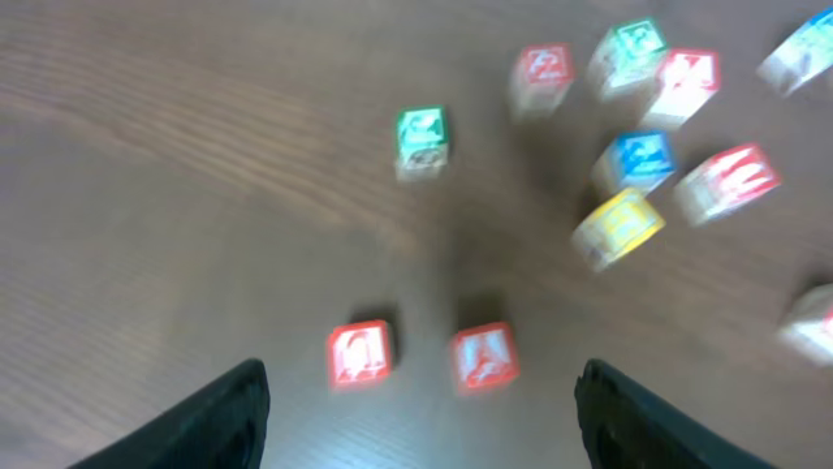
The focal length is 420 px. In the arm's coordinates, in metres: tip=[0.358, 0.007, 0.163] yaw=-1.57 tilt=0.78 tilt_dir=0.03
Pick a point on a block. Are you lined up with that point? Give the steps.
Block: pixel (484, 357)
Spot straight below the gripper: (423, 379)
Offset right in the picture: about 0.033 m
Offset up in the picture: about 0.012 m
Picture right, in the arm's axes = (cos(yaw), sin(yaw)) = (cos(-1.57), sin(-1.57)) = (0.001, -1.000)
Picture up, in the arm's axes = (-sin(yaw), cos(yaw)) = (1.000, 0.001)
Move = offset right * picture right + offset up * picture up = 0.033 * (0.001, -1.000) + 0.012 * (1.000, 0.001) = (0.012, -0.033) m
New position = tip + move = (0.358, 0.007) + (0.012, -0.033) = (0.370, -0.026) m
Length of the move = sqrt(0.012^2 + (-0.033)^2) = 0.035 m
Lined up (within 0.02 m)? 0.035 >= 0.02, so no
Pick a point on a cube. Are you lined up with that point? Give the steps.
Cube: pixel (736, 176)
Spot straight below the gripper: (423, 379)
Offset right in the picture: about 0.185 m
Offset up in the picture: about 0.116 m
Picture right, in the arm's axes = (cos(yaw), sin(yaw)) = (cos(-1.57), sin(-1.57)) = (0.001, -1.000)
Picture up, in the arm's axes = (-sin(yaw), cos(yaw)) = (1.000, 0.001)
Move = offset right * picture right + offset up * picture up = 0.185 * (0.001, -1.000) + 0.116 * (1.000, 0.001) = (0.116, -0.185) m
New position = tip + move = (0.358, 0.007) + (0.116, -0.185) = (0.474, -0.178) m
Length of the move = sqrt(0.116^2 + (-0.185)^2) = 0.218 m
Lined up (within 0.02 m)? 0.218 >= 0.02, so no
